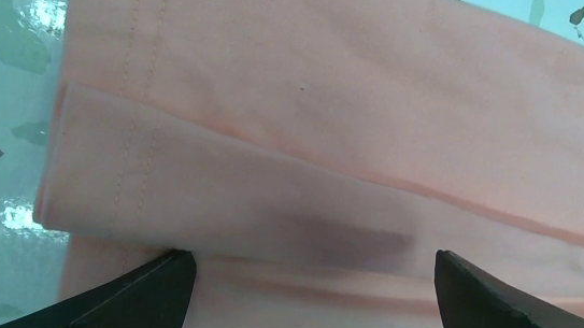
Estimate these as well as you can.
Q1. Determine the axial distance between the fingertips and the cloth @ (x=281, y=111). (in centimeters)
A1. 4.2

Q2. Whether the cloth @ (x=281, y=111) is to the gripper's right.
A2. Nope

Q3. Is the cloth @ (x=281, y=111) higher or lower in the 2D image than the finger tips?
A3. Higher

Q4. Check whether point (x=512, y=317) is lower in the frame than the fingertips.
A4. Yep

